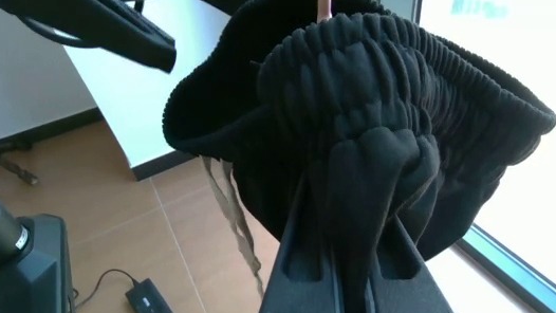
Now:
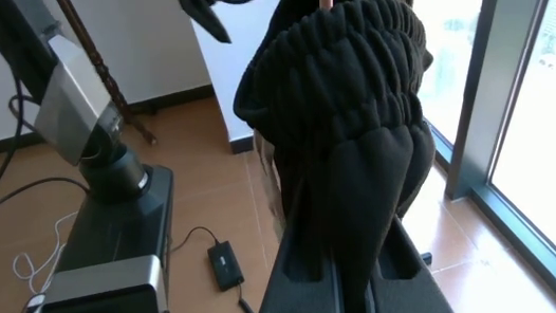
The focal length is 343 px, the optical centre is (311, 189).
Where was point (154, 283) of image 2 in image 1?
out of view
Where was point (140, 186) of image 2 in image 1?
[18, 247]
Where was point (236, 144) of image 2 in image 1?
[138, 170]
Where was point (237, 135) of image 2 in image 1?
[138, 160]
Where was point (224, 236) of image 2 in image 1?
[143, 274]
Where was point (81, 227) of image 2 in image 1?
out of view
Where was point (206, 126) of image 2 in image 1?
[99, 154]
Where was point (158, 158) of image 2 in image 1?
[41, 201]
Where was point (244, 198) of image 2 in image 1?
[159, 227]
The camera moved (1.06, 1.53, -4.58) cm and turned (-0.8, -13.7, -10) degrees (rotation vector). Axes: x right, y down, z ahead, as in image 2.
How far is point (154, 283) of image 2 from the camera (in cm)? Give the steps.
Match in image 1: out of view, so can't triangulate
Estimated depth ≈ 46.6 cm
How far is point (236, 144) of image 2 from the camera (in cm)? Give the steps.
Match in image 1: (138, 170)
Lens distortion: small
Without the rotation = (138, 170) rotated by (0.8, 13.7, 10) degrees = (237, 146)
Parallax in y = 146 − 144 = 2 px, too small to triangulate
Estimated depth ≈ 216.1 cm
